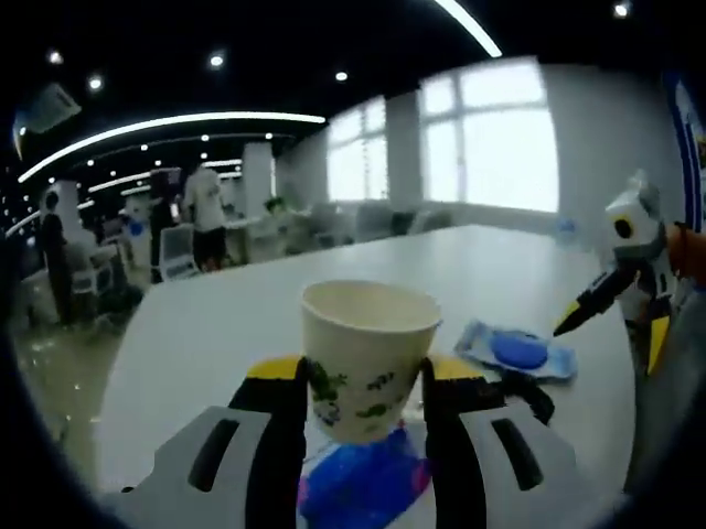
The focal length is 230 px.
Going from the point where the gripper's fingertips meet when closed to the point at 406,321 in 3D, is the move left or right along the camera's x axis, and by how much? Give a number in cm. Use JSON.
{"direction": "right", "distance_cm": 2.5}

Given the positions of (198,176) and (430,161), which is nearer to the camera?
(198,176)

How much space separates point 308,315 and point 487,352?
34.6cm

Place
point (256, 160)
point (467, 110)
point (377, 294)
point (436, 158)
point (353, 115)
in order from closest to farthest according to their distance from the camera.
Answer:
point (377, 294)
point (467, 110)
point (436, 158)
point (353, 115)
point (256, 160)

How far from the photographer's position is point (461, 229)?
164.3 centimetres

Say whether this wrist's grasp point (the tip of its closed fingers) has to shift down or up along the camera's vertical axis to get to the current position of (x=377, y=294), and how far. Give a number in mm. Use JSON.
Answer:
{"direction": "up", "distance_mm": 30}

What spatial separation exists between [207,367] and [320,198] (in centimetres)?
487.6

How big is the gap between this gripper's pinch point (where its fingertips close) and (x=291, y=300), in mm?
481

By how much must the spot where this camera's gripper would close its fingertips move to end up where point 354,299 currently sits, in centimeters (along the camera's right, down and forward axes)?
(-0.1, -2.8, 0.1)

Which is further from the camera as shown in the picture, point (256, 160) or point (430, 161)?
point (256, 160)

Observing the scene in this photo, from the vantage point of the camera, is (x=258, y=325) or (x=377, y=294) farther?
(x=258, y=325)

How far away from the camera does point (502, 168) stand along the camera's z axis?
2.01 meters

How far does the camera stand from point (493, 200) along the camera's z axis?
218.5 cm

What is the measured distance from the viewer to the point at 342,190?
427.0cm

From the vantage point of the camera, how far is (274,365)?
9.4 centimetres

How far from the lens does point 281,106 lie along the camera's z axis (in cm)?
345.6

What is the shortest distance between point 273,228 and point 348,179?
1.84 meters

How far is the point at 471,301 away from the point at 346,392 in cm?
50.9

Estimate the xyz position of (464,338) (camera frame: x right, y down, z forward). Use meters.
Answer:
(0.170, 0.133, 0.346)

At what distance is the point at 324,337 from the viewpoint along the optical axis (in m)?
0.09

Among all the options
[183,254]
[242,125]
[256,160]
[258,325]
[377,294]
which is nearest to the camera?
[377,294]

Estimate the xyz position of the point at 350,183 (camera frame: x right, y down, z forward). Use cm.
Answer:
(-21.4, -134.9, 405.9)

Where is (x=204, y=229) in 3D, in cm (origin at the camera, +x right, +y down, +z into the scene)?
(-160.0, -29.3, 198.0)

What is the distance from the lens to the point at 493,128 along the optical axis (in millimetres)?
1946

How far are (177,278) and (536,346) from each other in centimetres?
247.0

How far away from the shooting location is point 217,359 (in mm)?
319

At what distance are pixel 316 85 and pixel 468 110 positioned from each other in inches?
94.73
